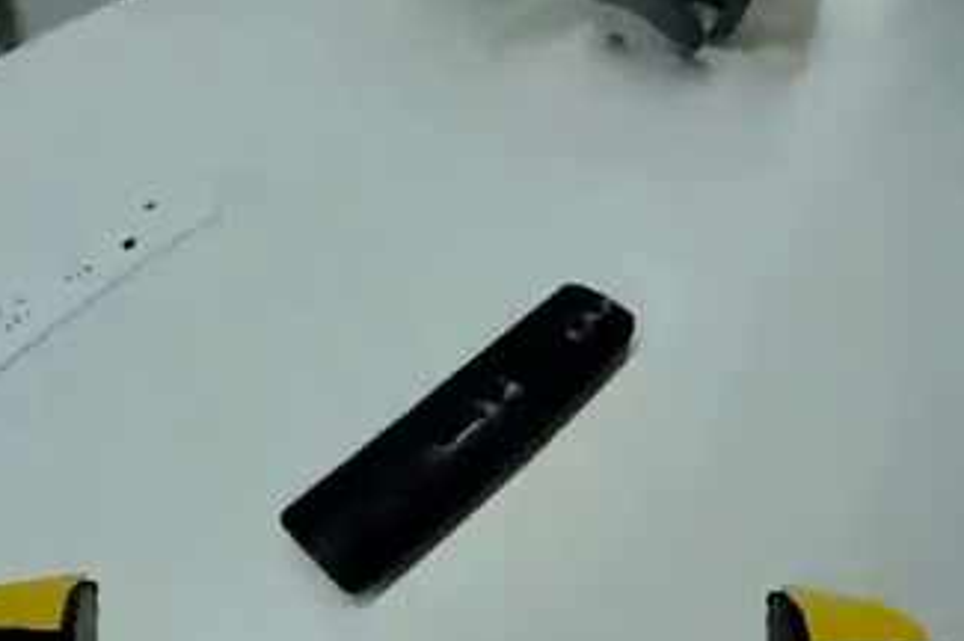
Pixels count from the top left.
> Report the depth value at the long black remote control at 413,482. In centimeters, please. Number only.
19.4
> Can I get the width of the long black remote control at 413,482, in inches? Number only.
1.6
